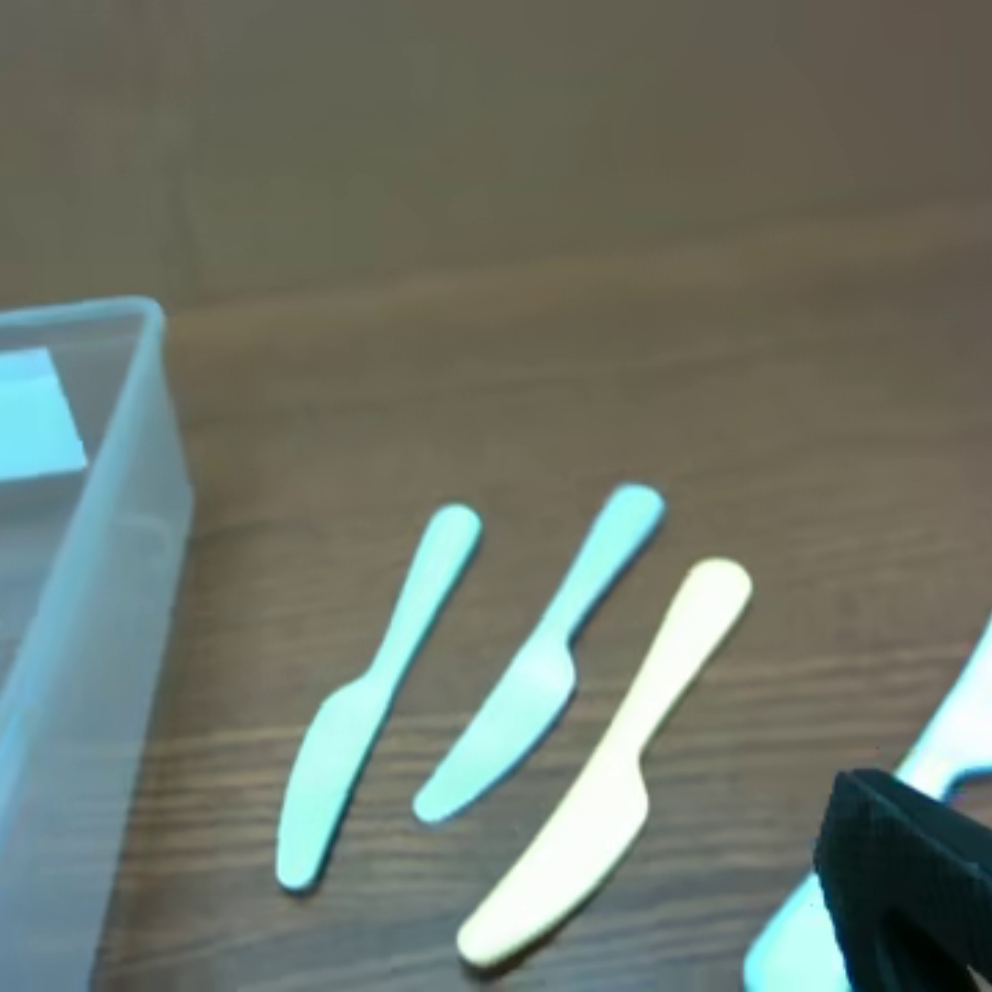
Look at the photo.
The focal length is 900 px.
**Question:** The pale blue knife at x=530, y=698, left of the hand or right of it? Reply in plain English.
**Answer:** right

**Question:** Exercise: find the lateral displacement from the fingertips to the white knife at x=976, y=739. Reply in plain English.
**Answer:** Roughly 0.176 meters right.

**Question:** Please tell me the depth of the white knife at x=976, y=739 as seen from the camera. Reply in plain English.
**Answer:** Estimated at 0.265 meters.

